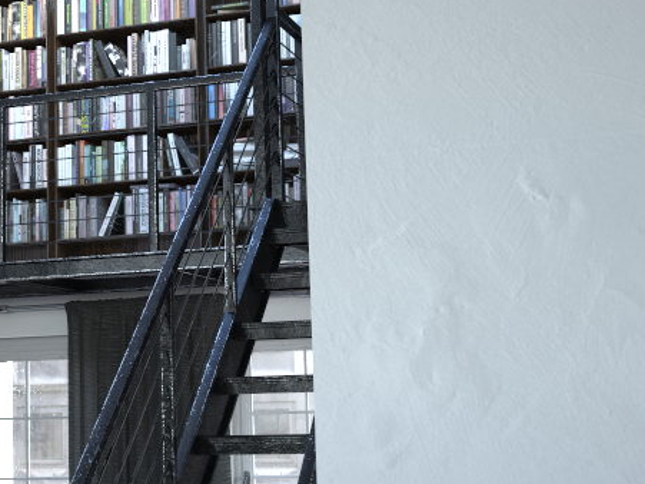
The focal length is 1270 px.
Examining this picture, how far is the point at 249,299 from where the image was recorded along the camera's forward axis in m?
4.28

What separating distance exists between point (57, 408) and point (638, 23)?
588 cm

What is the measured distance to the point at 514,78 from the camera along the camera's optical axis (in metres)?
1.89

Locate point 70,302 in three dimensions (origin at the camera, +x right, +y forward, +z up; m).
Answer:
(-1.41, 7.02, -0.34)

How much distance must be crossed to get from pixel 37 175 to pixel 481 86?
5.38 meters

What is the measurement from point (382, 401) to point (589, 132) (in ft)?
1.62

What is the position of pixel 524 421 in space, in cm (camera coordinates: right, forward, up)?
(29, 183, -26)

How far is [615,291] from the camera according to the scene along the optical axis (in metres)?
1.82

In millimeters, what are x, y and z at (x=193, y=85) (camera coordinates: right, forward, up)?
(-618, 6043, 751)

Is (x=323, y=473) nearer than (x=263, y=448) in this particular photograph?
Yes

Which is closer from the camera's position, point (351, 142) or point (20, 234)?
point (351, 142)

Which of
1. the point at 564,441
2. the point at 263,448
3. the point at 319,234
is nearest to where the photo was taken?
the point at 564,441

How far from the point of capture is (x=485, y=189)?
6.18 feet

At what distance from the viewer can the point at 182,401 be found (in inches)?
265

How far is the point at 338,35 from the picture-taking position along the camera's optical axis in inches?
77.6

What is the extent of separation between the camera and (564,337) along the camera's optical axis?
1831 millimetres

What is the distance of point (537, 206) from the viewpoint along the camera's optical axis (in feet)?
6.11

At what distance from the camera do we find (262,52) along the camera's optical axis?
4.56 m

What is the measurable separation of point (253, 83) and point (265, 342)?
2.45 meters

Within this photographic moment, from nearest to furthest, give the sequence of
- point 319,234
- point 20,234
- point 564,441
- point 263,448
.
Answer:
point 564,441
point 319,234
point 263,448
point 20,234

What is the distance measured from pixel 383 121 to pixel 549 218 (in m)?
0.29

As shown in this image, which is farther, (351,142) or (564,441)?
(351,142)

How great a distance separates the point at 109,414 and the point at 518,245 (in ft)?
5.18
